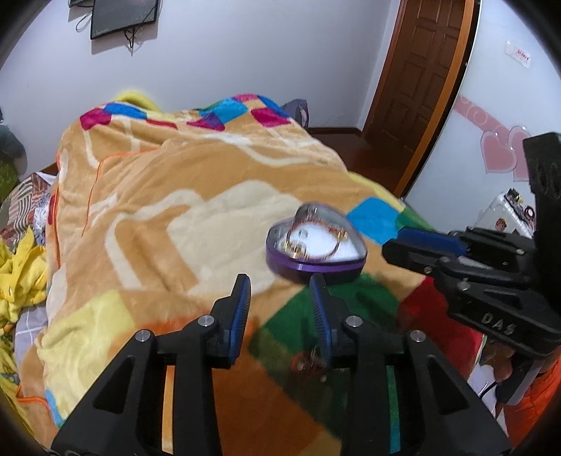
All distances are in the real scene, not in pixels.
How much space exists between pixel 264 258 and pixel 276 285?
35 mm

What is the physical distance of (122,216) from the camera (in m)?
0.217

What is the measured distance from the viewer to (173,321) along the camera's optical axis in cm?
14.7

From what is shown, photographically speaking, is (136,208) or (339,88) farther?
(339,88)

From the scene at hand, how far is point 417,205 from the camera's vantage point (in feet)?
3.684

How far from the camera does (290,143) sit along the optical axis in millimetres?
594

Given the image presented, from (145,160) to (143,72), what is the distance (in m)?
1.058

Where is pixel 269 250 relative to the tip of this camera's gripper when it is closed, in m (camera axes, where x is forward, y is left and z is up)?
(0.074, 0.010, 0.012)

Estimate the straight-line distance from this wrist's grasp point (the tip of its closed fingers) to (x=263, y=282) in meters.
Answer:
0.076

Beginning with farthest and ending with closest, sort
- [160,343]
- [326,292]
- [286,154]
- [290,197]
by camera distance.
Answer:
[286,154] → [290,197] → [326,292] → [160,343]

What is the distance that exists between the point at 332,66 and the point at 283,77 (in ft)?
1.554

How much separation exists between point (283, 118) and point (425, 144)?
2.676 ft

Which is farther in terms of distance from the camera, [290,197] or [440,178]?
[440,178]

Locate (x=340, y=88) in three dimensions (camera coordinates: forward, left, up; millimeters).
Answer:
(1594, -539, 1234)

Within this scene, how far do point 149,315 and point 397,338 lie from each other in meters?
0.167

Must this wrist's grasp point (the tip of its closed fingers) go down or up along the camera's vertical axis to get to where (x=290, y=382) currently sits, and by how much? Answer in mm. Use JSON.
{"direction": "down", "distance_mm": 85}

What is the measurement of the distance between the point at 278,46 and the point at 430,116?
1.291m

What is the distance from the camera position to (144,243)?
0.204 m

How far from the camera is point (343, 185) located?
1.107 feet

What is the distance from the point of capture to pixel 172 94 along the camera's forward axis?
1.037 metres

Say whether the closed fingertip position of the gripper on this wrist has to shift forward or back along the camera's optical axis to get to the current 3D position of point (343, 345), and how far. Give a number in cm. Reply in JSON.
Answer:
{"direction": "back", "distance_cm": 6.2}

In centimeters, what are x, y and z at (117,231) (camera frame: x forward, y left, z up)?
(19.9, 19.1, -0.6)

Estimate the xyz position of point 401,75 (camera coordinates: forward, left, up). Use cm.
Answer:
(134.1, -107.1, 134.0)

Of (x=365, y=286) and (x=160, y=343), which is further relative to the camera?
(x=365, y=286)

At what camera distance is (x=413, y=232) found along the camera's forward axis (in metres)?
0.144

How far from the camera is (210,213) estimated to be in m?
0.259

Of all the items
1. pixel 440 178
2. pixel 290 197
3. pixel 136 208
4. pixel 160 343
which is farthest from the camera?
pixel 440 178
